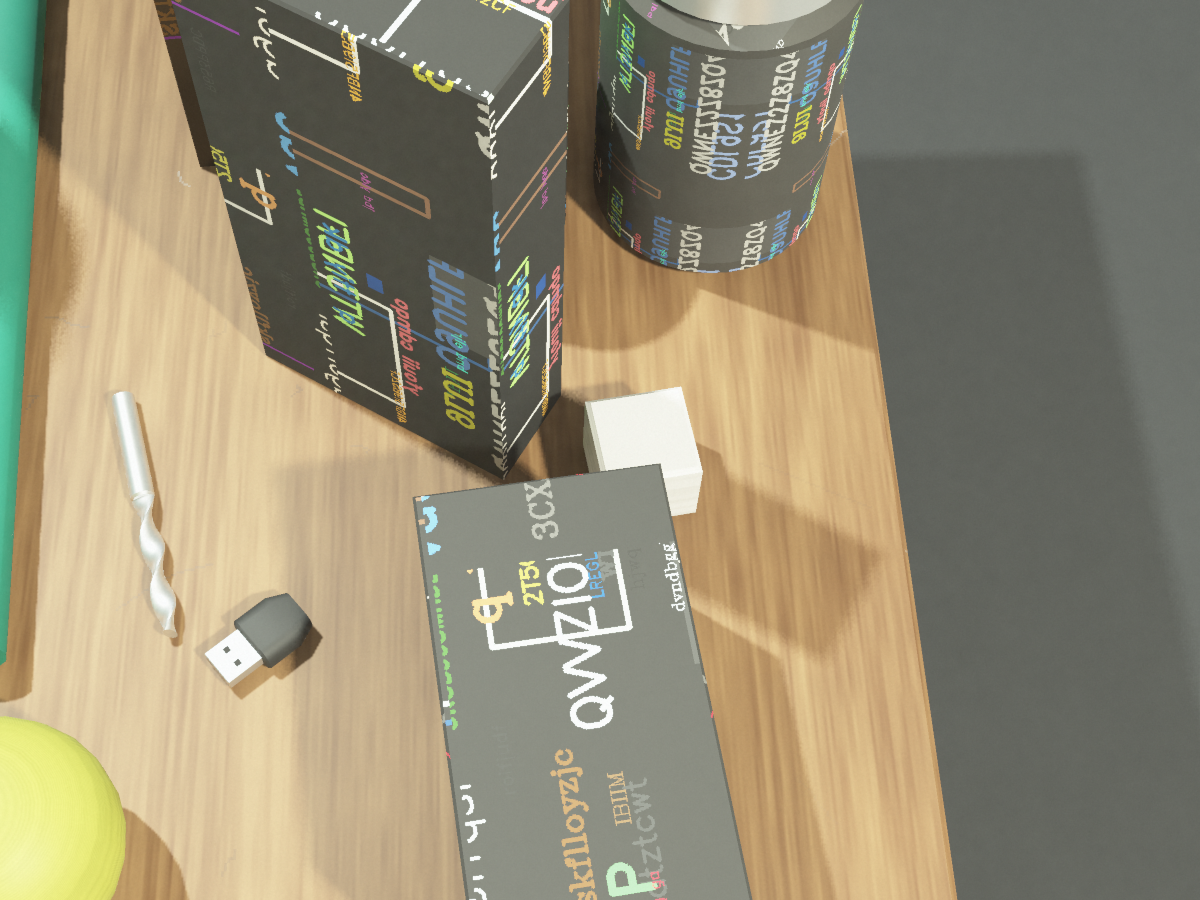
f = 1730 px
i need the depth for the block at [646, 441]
51.3 cm.
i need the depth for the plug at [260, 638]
50.0 cm.
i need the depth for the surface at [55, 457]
53.8 cm.
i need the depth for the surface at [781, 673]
51.1 cm.
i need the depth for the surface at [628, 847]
40.7 cm.
